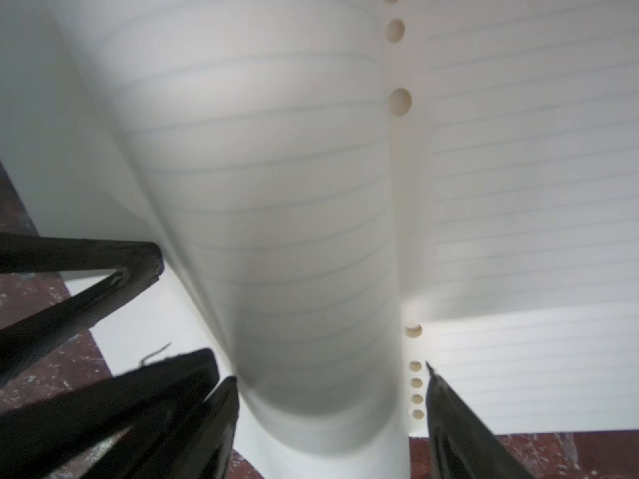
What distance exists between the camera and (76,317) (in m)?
0.108

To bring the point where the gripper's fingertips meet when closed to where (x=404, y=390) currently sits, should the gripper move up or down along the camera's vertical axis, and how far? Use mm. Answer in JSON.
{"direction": "down", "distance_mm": 19}

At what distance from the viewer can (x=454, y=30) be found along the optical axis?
8.0 centimetres

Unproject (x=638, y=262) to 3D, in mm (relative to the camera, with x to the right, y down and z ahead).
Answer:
(122, 8, 97)

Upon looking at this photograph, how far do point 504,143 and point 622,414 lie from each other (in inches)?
5.57

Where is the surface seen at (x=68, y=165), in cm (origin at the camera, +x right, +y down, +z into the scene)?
(-10.0, -2.8, 11.2)

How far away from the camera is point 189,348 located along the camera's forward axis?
5.43 inches

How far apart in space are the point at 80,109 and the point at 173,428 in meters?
0.109

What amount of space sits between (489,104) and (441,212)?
3.6 cm

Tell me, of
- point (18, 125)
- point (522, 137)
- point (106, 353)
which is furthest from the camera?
point (106, 353)

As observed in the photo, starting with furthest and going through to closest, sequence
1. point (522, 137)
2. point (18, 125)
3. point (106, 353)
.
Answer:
point (106, 353) → point (18, 125) → point (522, 137)

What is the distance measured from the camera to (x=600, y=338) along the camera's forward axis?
4.36 inches

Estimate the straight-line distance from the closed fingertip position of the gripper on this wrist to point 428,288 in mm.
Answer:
54

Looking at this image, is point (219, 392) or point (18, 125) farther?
point (18, 125)

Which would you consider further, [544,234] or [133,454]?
[544,234]

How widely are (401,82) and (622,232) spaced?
0.097 meters

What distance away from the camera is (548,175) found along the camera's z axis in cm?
9.0

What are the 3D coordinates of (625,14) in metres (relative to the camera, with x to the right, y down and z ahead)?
(0.089, -0.061, 0.073)

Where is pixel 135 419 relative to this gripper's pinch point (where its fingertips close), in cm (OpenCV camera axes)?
(-4.9, -0.9, -2.8)

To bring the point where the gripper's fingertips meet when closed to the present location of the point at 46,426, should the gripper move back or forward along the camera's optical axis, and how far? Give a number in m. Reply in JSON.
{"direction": "back", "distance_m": 0.041}

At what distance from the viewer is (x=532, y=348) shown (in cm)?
11.7

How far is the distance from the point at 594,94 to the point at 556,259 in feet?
0.179

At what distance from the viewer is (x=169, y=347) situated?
5.48 inches

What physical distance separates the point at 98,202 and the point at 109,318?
5.5cm

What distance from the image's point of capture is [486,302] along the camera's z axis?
0.366ft

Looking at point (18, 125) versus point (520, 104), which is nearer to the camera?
point (520, 104)

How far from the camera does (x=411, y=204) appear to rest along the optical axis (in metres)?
0.101
